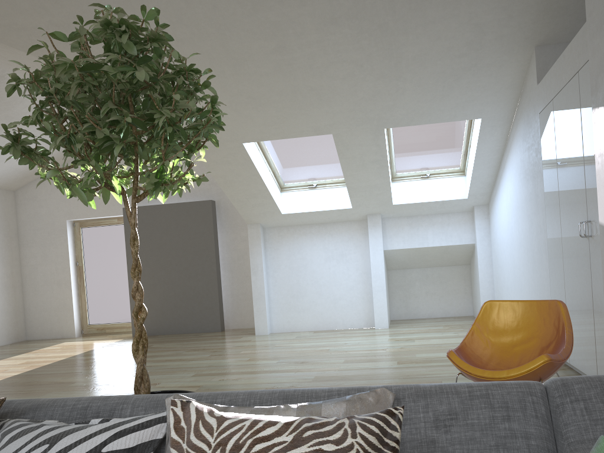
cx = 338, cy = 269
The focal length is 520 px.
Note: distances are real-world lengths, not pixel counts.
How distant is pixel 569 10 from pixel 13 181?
30.0 ft

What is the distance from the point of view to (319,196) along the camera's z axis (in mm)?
7674

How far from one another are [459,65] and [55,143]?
4100 millimetres

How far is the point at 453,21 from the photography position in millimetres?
4424

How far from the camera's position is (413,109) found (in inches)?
217

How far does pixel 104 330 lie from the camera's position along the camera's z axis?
31.8 ft

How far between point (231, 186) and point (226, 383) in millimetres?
3055

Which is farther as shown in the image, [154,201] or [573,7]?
[154,201]

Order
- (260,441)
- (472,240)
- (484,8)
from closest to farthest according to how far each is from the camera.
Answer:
(260,441) → (484,8) → (472,240)

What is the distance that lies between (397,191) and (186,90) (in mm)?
5662

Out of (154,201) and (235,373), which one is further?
(154,201)

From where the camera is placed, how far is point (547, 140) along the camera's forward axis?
450 centimetres

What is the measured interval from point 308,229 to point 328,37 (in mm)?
3824

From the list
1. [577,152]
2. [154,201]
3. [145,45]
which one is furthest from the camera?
[154,201]

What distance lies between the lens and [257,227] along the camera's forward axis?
8.04 m

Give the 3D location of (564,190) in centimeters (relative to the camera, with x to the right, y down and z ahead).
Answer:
(178, -62, 412)

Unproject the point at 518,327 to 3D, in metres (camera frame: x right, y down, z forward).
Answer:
(1.15, 0.37, 3.34)

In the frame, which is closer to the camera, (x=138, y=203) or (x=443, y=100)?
(x=443, y=100)

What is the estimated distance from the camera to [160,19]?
4351mm

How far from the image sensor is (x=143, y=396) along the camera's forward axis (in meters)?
1.56

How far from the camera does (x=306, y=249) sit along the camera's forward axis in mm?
8120

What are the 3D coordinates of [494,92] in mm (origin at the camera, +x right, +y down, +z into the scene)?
(1576, -1791, 5279)

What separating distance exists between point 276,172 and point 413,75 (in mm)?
2851
